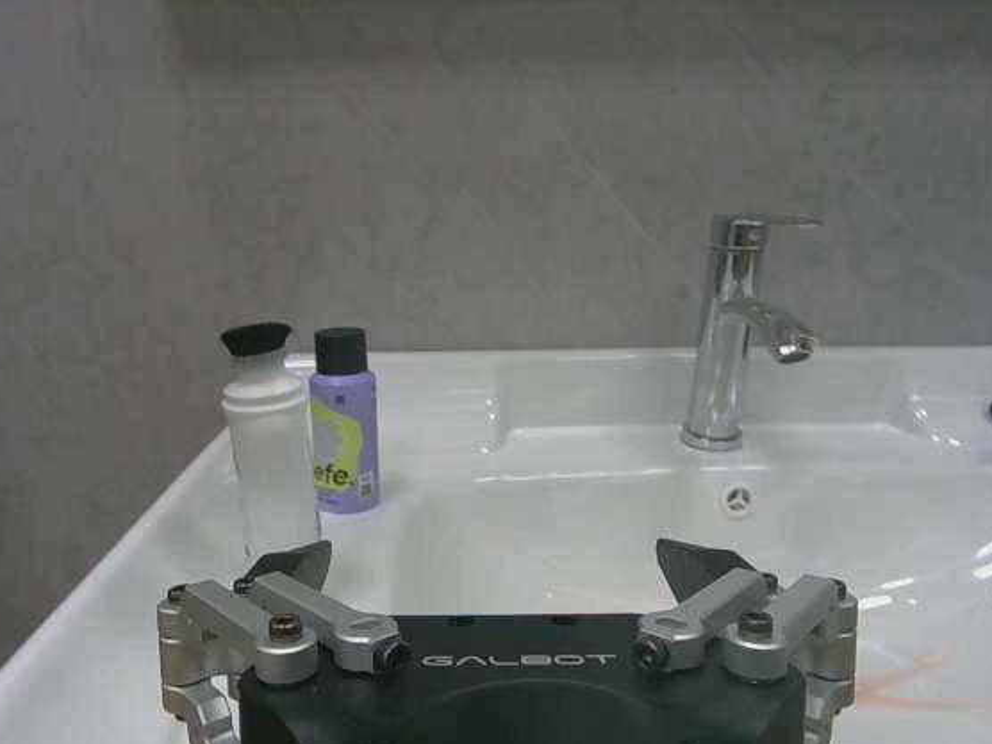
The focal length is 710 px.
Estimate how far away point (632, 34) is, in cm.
56.8
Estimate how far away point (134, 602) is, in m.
0.312
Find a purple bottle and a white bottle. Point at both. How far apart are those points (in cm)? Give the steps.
Purple bottle: pixel (345, 420), depth ≈ 45.3 cm
White bottle: pixel (264, 439), depth ≈ 33.1 cm
Difference in the image plane ≈ 1.9 cm
Depth difference = 45.3 − 33.1 = 12.2 cm
Straight-line distance = √(difference in the image plane² + depth difference²) = √(1.9² + 12.2²) = 12.3 cm
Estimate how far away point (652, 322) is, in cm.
63.6
